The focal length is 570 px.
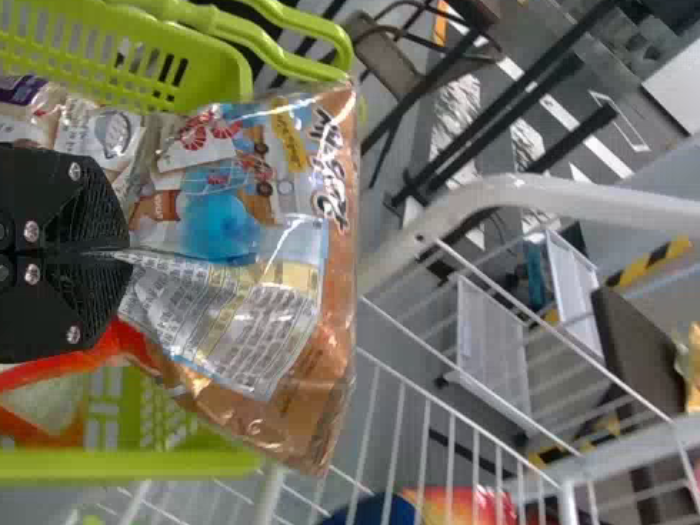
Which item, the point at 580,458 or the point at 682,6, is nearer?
the point at 580,458

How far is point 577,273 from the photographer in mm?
2014

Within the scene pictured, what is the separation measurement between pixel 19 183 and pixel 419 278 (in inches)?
86.90

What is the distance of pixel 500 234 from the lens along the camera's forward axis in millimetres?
2955

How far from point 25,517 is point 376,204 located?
1660 millimetres

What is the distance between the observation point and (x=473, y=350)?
2.04m

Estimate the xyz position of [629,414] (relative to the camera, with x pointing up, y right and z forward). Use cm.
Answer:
(-28.3, 51.7, 107.7)

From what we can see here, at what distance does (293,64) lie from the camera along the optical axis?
242mm

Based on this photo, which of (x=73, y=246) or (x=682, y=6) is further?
(x=682, y=6)

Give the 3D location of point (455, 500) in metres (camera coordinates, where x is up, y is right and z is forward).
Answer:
(-0.171, 0.075, 0.411)

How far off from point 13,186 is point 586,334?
181.6 centimetres

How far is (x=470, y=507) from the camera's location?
16.07 inches

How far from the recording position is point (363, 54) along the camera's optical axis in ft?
6.65

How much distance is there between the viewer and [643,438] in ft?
1.40

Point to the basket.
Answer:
[197,59]

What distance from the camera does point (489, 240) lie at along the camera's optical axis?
283.7cm

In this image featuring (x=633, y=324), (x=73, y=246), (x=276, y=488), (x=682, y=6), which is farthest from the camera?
(x=682, y=6)

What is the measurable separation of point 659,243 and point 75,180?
7.420 feet

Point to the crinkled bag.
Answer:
(263, 217)
